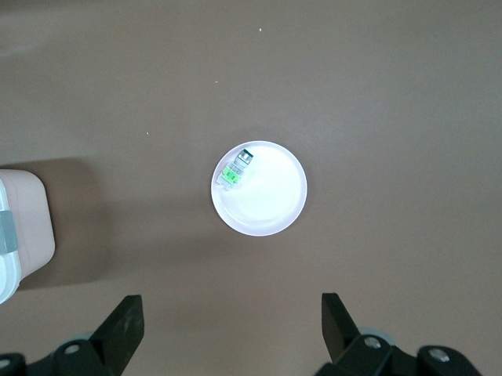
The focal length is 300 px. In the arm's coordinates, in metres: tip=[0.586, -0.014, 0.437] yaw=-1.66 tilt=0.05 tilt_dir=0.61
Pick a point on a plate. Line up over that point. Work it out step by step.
Plate: pixel (265, 201)
Spot straight below the gripper: (252, 201)
Error right in the picture ≈ 0.026 m
Error up in the picture ≈ -0.001 m
Picture right, in the arm's axes = (cos(yaw), sin(yaw)) = (cos(-1.66), sin(-1.66)) = (-0.089, -0.996)
Picture up, in the arm's axes = (-sin(yaw), cos(yaw)) = (0.996, -0.089)
Move = error right * picture right + error up * picture up = 0.026 * (-0.089, -0.996) + (-0.001) * (0.996, -0.089) = (-0.003, -0.026) m
New position = tip + move = (0.586, -0.014) + (-0.003, -0.026) = (0.583, -0.040) m
Length of the move = sqrt((-0.003)^2 + (-0.026)^2) = 0.026 m
Lined up already (within 0.02 m)? 0.026 >= 0.02, so no
